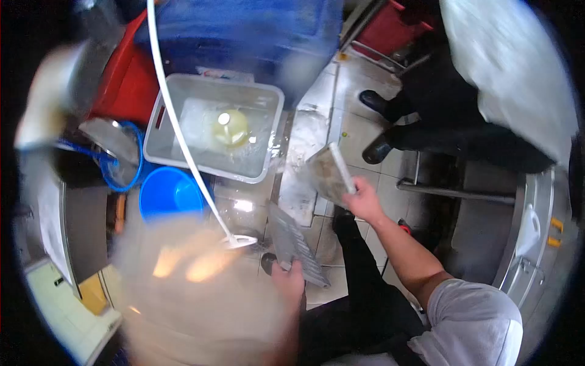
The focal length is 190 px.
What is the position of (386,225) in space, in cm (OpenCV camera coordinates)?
(20.7, 10.9, 39.0)

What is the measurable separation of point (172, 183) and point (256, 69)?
649mm

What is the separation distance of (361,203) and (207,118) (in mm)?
787

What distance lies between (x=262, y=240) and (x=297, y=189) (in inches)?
12.60

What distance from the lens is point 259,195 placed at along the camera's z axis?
95.1cm

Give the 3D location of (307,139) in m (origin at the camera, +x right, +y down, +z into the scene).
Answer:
(0.056, -0.212, 1.005)

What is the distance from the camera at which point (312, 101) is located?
39.67 inches

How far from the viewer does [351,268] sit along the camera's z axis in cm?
61.4

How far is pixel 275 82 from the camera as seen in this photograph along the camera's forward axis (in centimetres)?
60.7

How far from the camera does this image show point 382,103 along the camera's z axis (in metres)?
0.971

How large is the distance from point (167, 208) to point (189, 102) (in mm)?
564

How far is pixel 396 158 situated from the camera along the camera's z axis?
1.036 meters

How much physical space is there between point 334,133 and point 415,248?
78.5 centimetres

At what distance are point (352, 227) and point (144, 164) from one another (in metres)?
0.861

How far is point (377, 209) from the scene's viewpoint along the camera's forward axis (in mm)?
415

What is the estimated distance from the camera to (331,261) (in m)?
1.046

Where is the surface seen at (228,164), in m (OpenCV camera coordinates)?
(-0.321, -0.066, 0.842)

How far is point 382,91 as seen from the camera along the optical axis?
99.0cm
